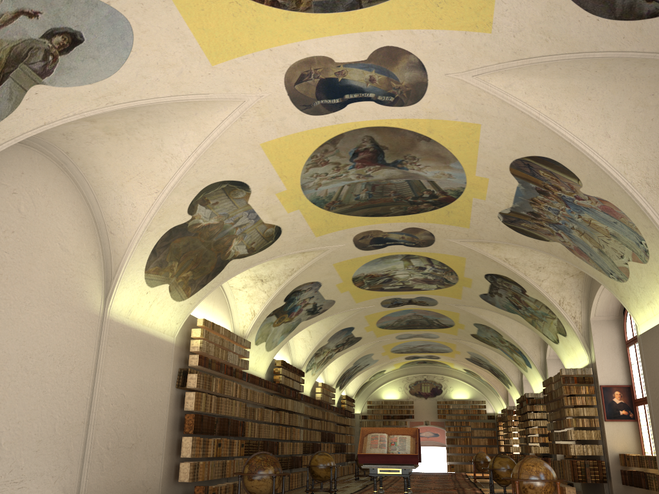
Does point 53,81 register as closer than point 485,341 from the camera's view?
Yes

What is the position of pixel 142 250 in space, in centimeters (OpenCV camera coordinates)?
(-393, -17, 1200)

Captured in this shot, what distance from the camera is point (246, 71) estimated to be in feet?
30.3

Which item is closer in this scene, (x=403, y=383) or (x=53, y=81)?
(x=53, y=81)

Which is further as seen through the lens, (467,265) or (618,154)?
(467,265)

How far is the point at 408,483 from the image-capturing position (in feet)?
42.2

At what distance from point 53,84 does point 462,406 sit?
37465 millimetres

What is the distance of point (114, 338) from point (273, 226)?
4776mm

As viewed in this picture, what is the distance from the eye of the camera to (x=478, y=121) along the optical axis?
1038 centimetres

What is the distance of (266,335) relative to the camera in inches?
807

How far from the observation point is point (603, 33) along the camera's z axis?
7.35 metres

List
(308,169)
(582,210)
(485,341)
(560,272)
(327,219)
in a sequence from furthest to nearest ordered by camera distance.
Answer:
(485,341), (560,272), (327,219), (308,169), (582,210)

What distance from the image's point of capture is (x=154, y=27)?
793 cm

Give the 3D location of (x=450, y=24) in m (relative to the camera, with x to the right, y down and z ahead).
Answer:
(1.74, -3.36, 8.21)

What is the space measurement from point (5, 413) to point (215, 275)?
6675mm

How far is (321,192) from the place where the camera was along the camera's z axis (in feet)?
45.0

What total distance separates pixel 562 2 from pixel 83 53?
635cm

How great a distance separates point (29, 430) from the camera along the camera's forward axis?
31.2 ft

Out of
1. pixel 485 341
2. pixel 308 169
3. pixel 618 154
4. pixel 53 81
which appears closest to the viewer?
pixel 53 81

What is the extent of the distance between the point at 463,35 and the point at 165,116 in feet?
16.8

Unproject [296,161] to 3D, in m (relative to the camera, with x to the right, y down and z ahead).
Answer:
(-0.70, -2.07, 12.12)

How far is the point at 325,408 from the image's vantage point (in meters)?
30.7

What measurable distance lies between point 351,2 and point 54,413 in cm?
848
